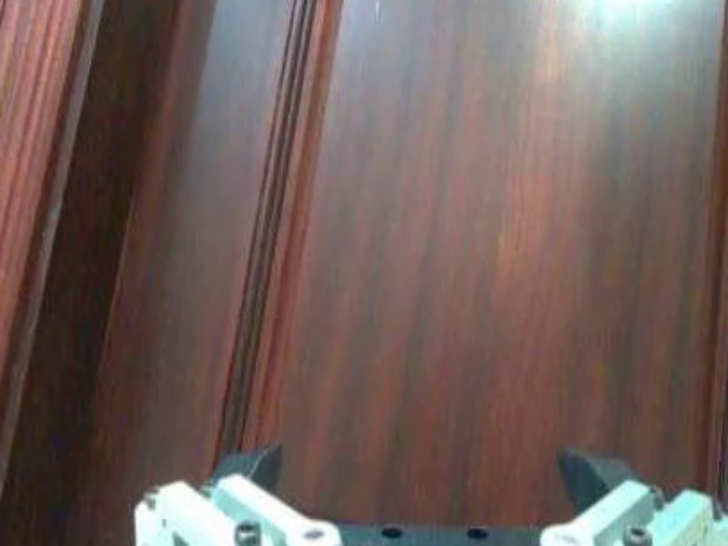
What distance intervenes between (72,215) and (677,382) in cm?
46.1

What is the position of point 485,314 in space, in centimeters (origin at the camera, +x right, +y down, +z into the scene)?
(9.9, 2.5, 47.0)

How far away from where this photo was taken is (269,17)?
50.8 centimetres

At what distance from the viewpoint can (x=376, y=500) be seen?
459 millimetres

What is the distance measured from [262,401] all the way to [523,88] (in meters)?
0.294

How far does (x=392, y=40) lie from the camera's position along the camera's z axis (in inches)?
19.91

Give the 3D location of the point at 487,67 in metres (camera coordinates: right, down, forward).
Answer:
(0.106, -0.133, 0.495)

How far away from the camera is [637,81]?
48.2cm

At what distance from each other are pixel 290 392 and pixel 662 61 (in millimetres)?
377

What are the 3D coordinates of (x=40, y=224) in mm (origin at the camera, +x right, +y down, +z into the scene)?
(-217, -24, 397)

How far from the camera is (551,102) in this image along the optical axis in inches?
19.15

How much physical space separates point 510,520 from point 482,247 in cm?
16.3

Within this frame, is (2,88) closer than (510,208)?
Yes

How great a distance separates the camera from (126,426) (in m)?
0.459

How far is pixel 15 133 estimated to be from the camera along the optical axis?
406mm

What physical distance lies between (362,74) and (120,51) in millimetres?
191

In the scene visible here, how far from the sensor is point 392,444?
46.3cm

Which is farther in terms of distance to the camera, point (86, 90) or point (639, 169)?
point (639, 169)

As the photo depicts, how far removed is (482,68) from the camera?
49.6 cm

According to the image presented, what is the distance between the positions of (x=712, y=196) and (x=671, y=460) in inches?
6.54

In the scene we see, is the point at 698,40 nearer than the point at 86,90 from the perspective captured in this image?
No
